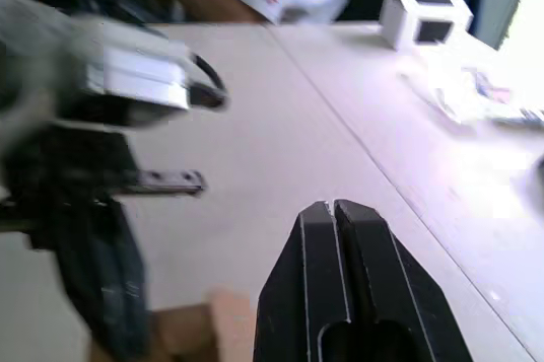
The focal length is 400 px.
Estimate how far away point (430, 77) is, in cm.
53.0
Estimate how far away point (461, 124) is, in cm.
46.1
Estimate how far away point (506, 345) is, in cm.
24.8
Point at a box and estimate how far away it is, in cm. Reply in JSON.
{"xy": [421, 14], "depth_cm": 58.0}
